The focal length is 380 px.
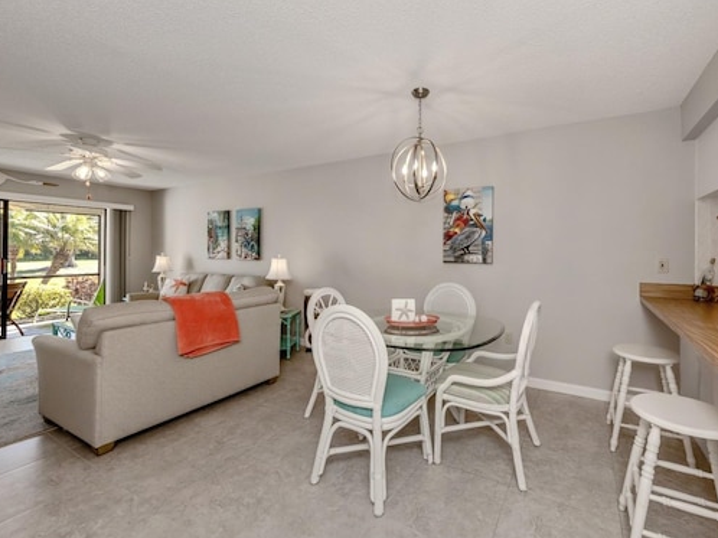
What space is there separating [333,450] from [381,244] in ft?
8.59

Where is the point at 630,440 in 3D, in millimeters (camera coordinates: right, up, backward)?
(1763, -1121, -2496)

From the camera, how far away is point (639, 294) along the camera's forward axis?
3034 mm

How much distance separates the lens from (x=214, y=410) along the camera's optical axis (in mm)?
2894

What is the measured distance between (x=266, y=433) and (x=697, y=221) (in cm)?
344

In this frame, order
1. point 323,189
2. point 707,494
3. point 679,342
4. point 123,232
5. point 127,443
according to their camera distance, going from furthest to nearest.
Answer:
point 123,232, point 323,189, point 679,342, point 127,443, point 707,494

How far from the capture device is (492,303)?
3.59 m

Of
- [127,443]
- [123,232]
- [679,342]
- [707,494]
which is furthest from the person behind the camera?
[123,232]

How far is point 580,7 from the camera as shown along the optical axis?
5.79ft

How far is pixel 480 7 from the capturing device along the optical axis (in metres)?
1.76

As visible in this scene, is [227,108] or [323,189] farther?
[323,189]

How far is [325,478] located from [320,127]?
9.10 ft

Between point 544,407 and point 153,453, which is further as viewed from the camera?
point 544,407

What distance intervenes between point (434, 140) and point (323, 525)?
331 cm

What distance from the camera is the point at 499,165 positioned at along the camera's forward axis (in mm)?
3544

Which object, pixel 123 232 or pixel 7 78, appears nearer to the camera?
pixel 7 78

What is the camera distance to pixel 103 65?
2283mm

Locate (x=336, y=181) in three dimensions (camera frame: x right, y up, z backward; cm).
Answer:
(-28, 106, -458)

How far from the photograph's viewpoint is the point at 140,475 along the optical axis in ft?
6.66

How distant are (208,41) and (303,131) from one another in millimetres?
1519

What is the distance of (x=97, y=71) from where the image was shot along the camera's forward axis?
7.71 feet

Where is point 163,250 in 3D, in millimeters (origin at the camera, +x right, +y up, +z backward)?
(-3460, 319, -6570)

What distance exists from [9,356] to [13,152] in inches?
91.8
